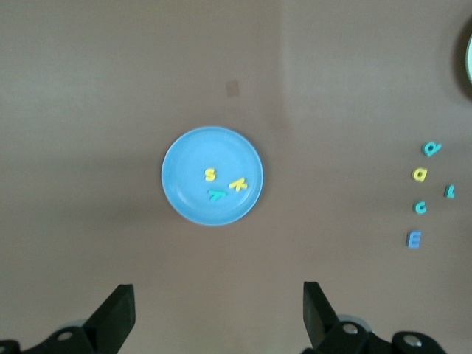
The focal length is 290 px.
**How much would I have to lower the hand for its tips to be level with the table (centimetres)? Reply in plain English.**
The drop is 42.4 cm.

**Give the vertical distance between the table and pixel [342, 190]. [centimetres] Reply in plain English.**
Its height is 0.0 cm.

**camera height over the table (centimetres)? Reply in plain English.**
It's 57.0 cm up.

